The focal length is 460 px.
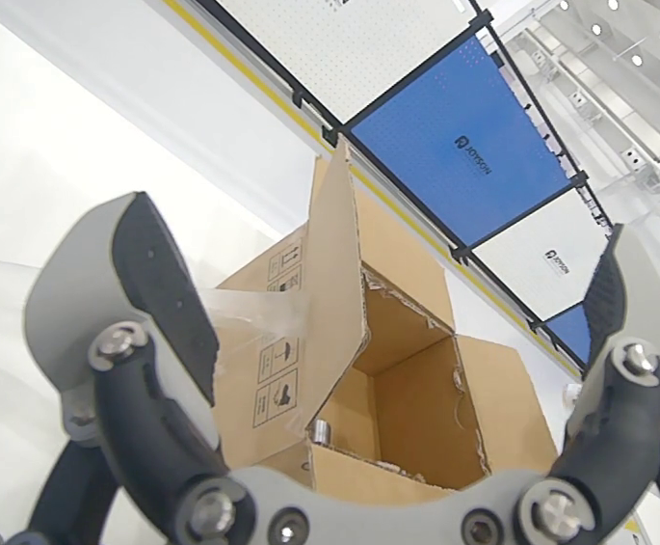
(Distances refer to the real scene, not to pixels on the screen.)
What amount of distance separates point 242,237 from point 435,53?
85.60 inches

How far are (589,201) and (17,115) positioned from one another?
349.2cm

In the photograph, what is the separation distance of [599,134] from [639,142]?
24.02 inches

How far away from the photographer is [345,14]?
222.2 cm

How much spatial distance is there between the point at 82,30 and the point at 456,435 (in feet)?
5.707

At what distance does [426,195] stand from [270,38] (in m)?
1.455

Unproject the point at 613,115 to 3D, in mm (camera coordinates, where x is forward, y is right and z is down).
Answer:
(6223, 4262, -2334)

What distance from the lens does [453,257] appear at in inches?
135.90

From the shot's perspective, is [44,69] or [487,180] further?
[487,180]

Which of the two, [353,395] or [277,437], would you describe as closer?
[277,437]

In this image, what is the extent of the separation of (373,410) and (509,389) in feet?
0.647

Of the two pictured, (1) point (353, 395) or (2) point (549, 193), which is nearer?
(1) point (353, 395)

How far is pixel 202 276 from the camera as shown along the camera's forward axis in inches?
22.99

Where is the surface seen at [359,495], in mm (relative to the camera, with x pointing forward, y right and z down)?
(355, 23, 161)

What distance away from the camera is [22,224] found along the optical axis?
0.444 meters

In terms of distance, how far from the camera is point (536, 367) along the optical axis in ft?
12.094

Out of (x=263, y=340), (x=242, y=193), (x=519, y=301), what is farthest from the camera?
(x=519, y=301)

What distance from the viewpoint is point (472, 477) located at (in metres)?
0.557

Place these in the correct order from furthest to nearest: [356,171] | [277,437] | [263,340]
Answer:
[356,171] > [263,340] > [277,437]

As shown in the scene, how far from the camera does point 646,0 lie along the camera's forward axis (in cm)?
529.0

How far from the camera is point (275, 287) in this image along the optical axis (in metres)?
0.475

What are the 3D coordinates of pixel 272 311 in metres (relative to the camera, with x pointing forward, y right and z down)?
(0.392, -0.046, 0.031)

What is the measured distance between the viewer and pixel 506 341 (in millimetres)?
3397
